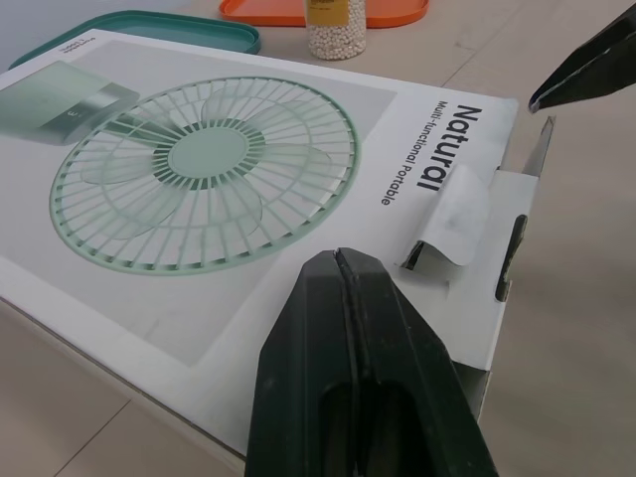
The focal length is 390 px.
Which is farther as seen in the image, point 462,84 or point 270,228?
point 462,84

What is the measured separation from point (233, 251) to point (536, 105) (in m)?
0.110

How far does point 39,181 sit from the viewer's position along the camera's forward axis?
13.7cm

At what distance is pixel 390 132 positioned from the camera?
5.54 inches

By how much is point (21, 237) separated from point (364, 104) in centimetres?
12.6

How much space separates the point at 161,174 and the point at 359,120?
74 millimetres

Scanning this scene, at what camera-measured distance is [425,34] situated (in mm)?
367

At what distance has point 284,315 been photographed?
7.8 centimetres

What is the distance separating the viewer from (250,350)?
3.62 inches

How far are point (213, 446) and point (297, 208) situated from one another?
0.068 meters

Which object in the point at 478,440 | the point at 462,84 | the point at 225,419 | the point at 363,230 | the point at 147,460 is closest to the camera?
the point at 478,440

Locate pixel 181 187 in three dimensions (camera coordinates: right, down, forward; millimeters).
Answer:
(-45, -18, 131)

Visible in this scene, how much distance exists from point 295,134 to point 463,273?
7.8cm

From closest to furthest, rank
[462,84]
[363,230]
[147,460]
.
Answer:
[363,230] < [147,460] < [462,84]

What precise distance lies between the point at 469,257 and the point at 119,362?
90mm

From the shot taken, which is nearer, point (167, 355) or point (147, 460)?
point (167, 355)

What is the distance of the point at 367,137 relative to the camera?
0.140 m

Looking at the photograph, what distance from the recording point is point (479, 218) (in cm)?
11.1

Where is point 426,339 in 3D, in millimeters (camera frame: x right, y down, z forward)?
(19, 17, 67)

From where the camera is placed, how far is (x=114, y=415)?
167 mm

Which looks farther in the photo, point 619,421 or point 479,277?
point 619,421

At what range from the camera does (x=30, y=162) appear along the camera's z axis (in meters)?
0.145

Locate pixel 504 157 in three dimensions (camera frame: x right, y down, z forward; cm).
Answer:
(6.3, -2.8, 13.2)
